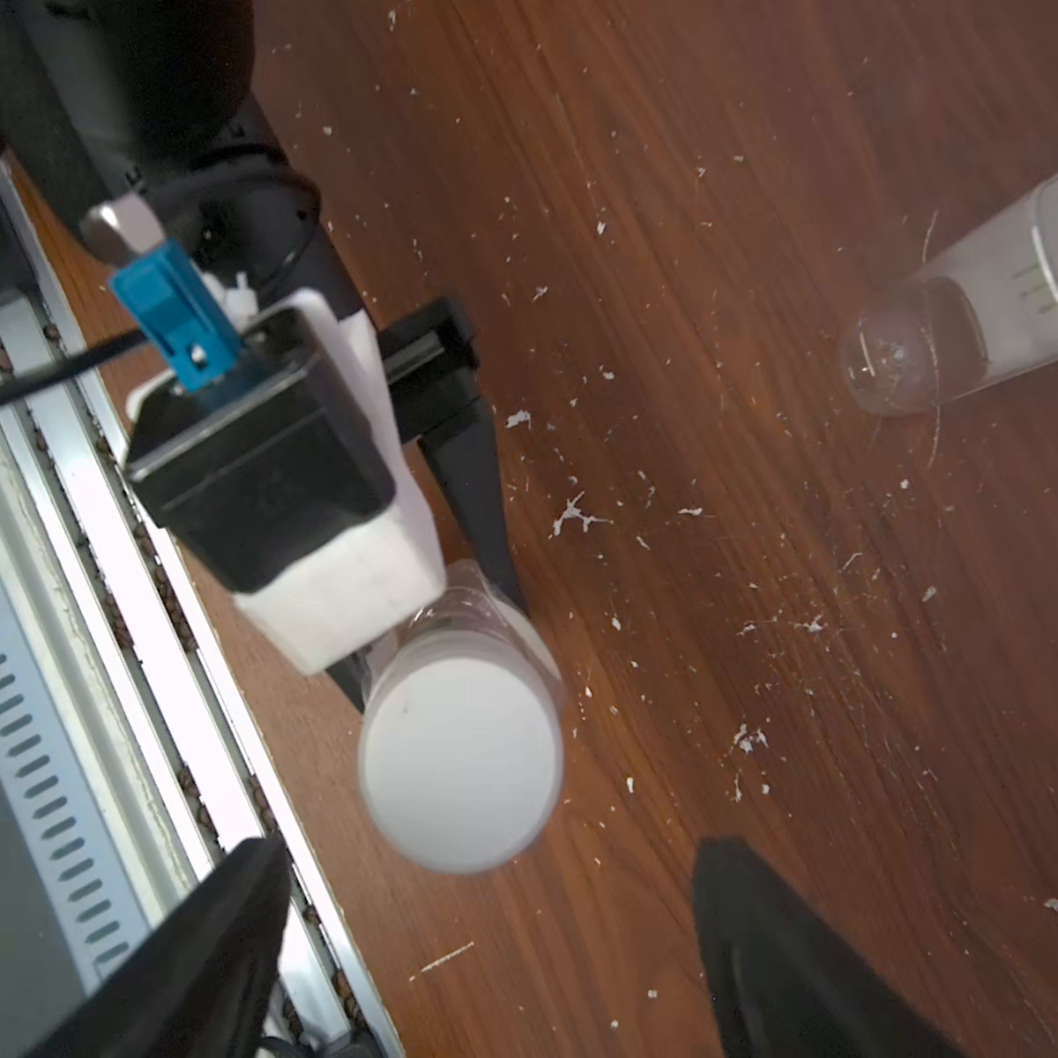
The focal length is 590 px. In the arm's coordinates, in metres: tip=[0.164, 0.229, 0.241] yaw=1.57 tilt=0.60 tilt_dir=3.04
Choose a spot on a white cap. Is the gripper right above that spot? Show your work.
White cap: at (464, 725)
Spot straight below the gripper: (464, 836)
Error right in the picture: about 0.000 m
Error up in the picture: about 0.020 m
Picture right, in the arm's axes = (cos(yaw), sin(yaw)) = (cos(1.57), sin(1.57)) = (0.001, 1.000)
Picture up, in the arm's axes = (-sin(yaw), cos(yaw)) = (-1.000, 0.001)
Move = error right * picture right + error up * picture up = 0.000 * (0.001, 1.000) + 0.020 * (-1.000, 0.001) = (-0.020, 0.000) m
Target = tip + move = (0.164, 0.229) + (-0.020, 0.000) = (0.144, 0.229) m
Length of the move = sqrt((-0.020)^2 + 0.000^2) = 0.02000 m
Lined up (within 0.02 m)? 0.02000 >= 0.02, so no
